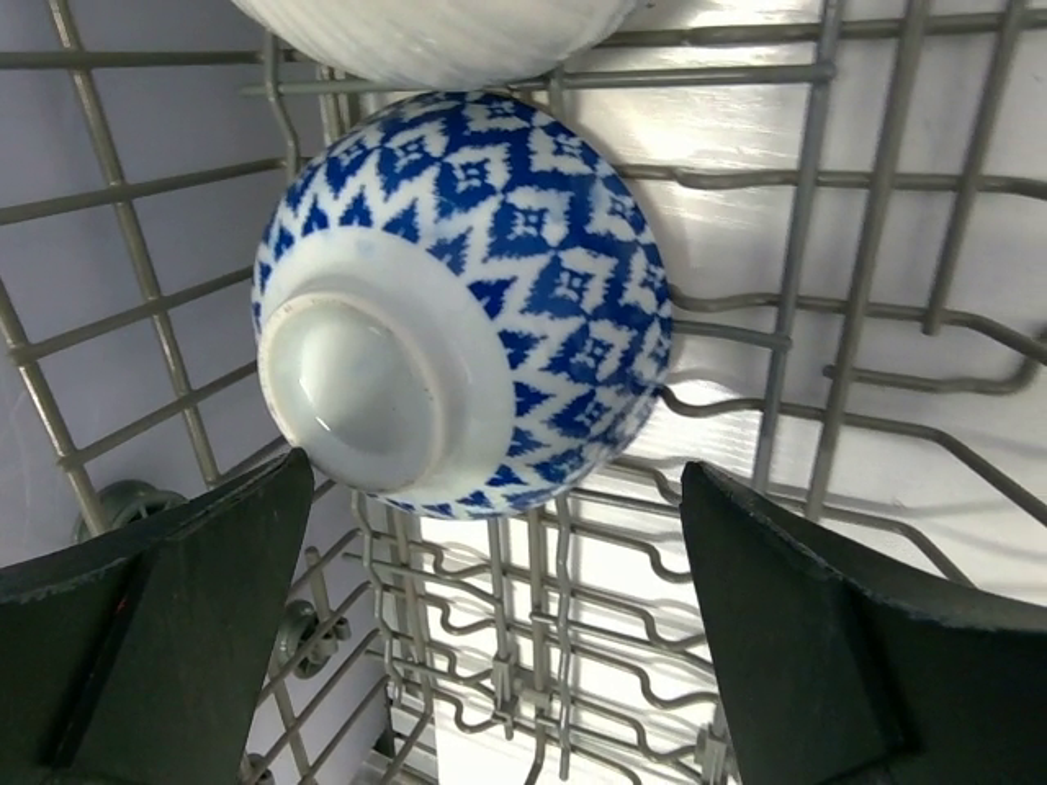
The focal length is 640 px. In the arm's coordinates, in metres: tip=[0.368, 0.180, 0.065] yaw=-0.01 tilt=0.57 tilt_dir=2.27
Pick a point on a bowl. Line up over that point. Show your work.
Bowl: pixel (460, 298)
Where the gripper would land: (495, 472)
Offset right in the picture ~ -0.004 m
Offset up in the picture ~ 0.042 m
Picture right, in the arm's axes = (cos(yaw), sin(yaw)) = (cos(-0.01), sin(-0.01)) = (1.000, -0.010)
Picture up, in the arm's axes = (-sin(yaw), cos(yaw)) = (0.010, 1.000)
Move = offset right * picture right + offset up * picture up = -0.004 * (1.000, -0.010) + 0.042 * (0.010, 1.000) = (-0.004, 0.042) m
New position = tip + move = (0.368, 0.180) + (-0.004, 0.042) = (0.364, 0.222) m
Distance to move = sqrt((-0.004)**2 + 0.042**2) = 0.042 m
Lined up to begin with (within 0.02 m)? 0.042 >= 0.02, so no
